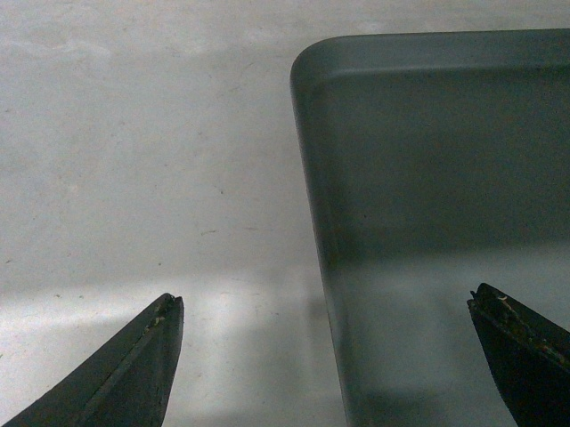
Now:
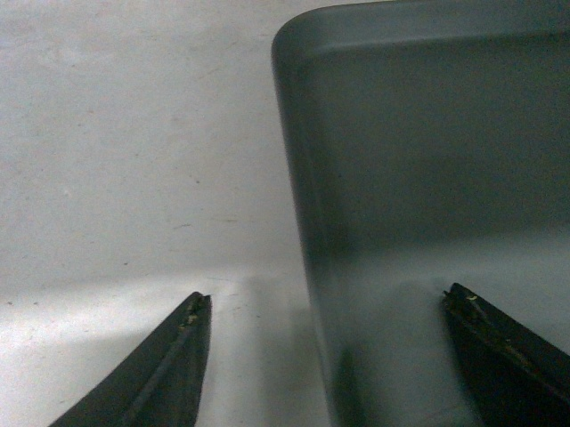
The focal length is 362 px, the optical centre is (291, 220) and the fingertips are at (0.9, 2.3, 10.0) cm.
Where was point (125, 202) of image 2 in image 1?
[155, 208]
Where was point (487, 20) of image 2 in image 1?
[486, 52]
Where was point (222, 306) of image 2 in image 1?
[244, 304]
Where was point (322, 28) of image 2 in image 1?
[335, 56]
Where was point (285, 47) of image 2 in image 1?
[302, 71]
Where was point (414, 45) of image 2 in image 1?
[417, 73]
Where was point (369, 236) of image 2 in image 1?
[377, 241]
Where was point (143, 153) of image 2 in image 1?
[171, 163]
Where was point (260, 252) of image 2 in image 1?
[282, 258]
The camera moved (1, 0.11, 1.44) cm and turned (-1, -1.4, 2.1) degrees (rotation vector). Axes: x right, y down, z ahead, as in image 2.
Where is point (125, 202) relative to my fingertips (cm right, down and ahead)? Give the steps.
Match in image 1: (155, 208)
Lens distortion: small
Corrected for the turn = (155, 208) rotated by (1, 1.4, -2.1) degrees = (164, 207)
Disparity in x = 164 − 125 = 39 px
Pixels from centre = 164 − 291 = -127 px
Depth = (focal length × move right − pixels from centre × move ahead) ÷ disparity = (362 × 1 − (-127) × 1.44) ÷ 39 = (362 − (-182.88)) ÷ 39 = 544.88 ÷ 39 = 14.0 cm
Right of the camera = (x − centre x) × depth ÷ focal length = (125 − 291) × 14.0 ÷ 362 = -6.4 cm
Down from the camera = (y − centre y) × depth ÷ focal length = (202 − 220) × 14.0 ÷ 362 = -0.7 cm
Offset = (right, down, depth) − fingertips = (-6.4, -0.7, 14.0) − (0.9, 2.3, 10.0) = (-7.3, -3.0, 4.0) cm
Is that point where the fingertips would close? no
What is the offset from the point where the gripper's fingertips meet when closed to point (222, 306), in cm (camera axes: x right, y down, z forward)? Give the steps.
Match in image 1: (244, 304)
Lens distortion: small
Corrected for the turn = (244, 304) rotated by (1, 1.4, -2.1) degrees = (256, 299)
Disparity in x = 256 − 222 = 34 px
Pixels from centre = 256 − 291 = -35 px
Depth = (focal length × move right − pixels from centre × move ahead) ÷ disparity = (362 × 1 − (-35) × 1.44) ÷ 34 = (362 − (-50.4)) ÷ 34 = 412.4 ÷ 34 = 12.1 cm
Right of the camera = (x − centre x) × depth ÷ focal length = (222 − 291) × 12.1 ÷ 362 = -2.3 cm
Down from the camera = (y − centre y) × depth ÷ focal length = (306 − 220) × 12.1 ÷ 362 = 2.9 cm
Offset = (right, down, depth) − fingertips = (-2.3, 2.9, 12.1) − (0.9, 2.3, 10.0) = (-3.2, 0.6, 2.1) cm
Is that point where the fingertips would close? maybe
